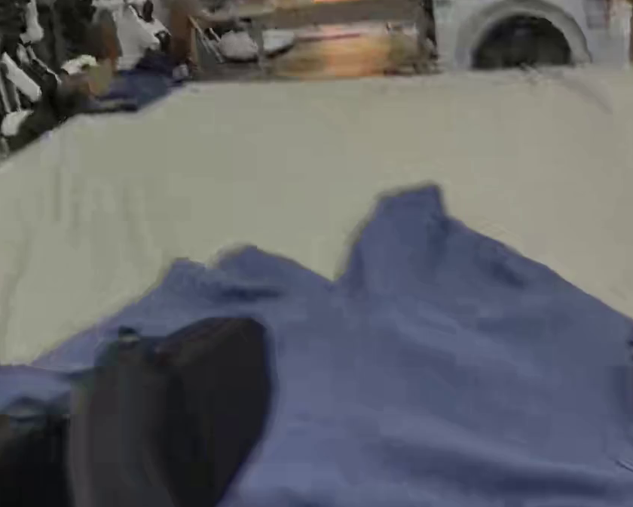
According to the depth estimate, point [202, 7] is 4197 mm from the camera.
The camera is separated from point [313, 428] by 328 mm.
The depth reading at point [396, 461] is 293 mm.
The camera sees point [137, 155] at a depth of 868 mm.
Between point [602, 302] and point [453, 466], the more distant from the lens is point [602, 302].
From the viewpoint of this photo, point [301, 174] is 671 mm away.
